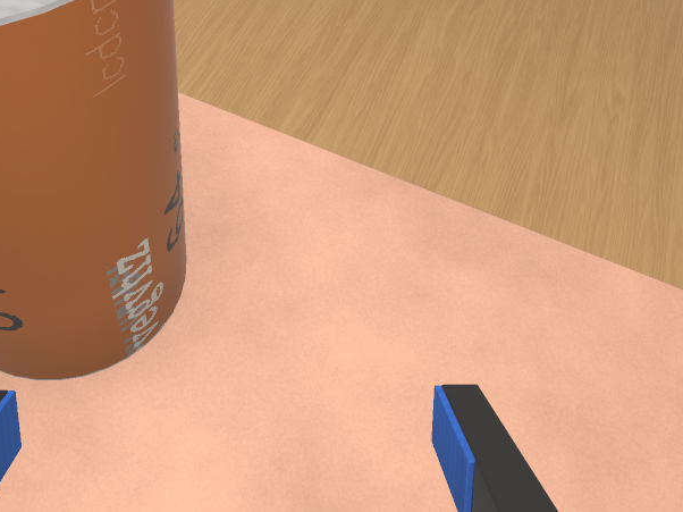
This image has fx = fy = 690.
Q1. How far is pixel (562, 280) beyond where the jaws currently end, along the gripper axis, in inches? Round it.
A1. 3in along the approach axis.

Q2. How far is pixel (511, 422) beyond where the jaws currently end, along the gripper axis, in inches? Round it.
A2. 2in along the approach axis.

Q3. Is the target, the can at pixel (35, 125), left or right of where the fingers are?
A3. Left for the can at pixel (35, 125).

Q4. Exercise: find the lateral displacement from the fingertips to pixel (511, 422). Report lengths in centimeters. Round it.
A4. It comes to 7cm to the right.

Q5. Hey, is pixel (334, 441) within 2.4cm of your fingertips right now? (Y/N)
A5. N.

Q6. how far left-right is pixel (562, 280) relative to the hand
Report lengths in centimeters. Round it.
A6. Looks like 10cm to the right.

